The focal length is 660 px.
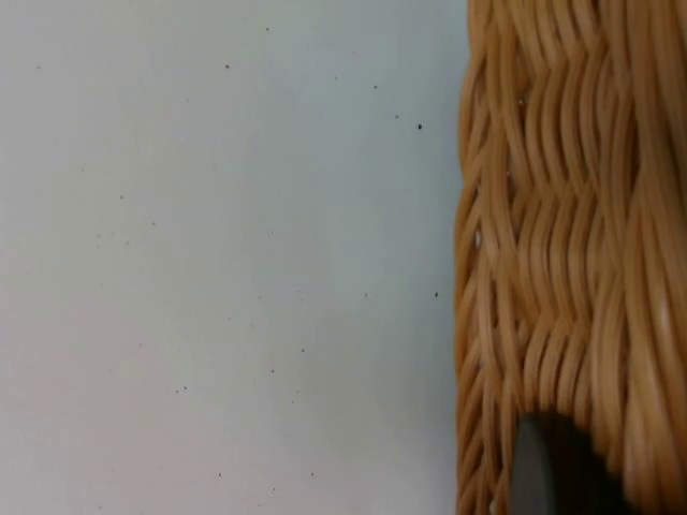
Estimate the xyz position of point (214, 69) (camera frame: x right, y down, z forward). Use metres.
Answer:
(-0.046, -0.069, 0.227)

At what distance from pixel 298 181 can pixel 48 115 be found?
0.085 meters

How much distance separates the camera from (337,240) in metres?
0.245

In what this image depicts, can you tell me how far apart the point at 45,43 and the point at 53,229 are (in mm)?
56

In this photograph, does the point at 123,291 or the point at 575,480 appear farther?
the point at 123,291

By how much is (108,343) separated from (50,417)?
26 mm

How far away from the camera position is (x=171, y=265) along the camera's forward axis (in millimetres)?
217

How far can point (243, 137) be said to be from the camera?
0.233 m

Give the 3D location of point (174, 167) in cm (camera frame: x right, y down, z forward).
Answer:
(-5.8, -3.4, 22.0)

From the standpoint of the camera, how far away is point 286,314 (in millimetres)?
238

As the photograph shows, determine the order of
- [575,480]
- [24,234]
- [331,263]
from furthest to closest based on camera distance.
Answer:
[331,263] > [24,234] > [575,480]

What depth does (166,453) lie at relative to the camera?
0.696ft

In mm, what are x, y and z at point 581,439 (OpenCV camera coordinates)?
(37, 27, 104)

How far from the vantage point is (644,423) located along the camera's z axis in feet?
0.311

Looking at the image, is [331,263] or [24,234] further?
[331,263]

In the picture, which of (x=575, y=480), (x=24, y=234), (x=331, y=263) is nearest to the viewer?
(x=575, y=480)

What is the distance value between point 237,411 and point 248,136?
0.096m

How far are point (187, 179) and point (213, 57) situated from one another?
4.4cm

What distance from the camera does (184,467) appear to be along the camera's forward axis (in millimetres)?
215

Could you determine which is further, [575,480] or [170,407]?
[170,407]

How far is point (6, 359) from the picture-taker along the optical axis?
0.617ft

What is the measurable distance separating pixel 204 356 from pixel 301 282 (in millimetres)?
44

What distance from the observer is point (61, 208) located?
19.9 cm
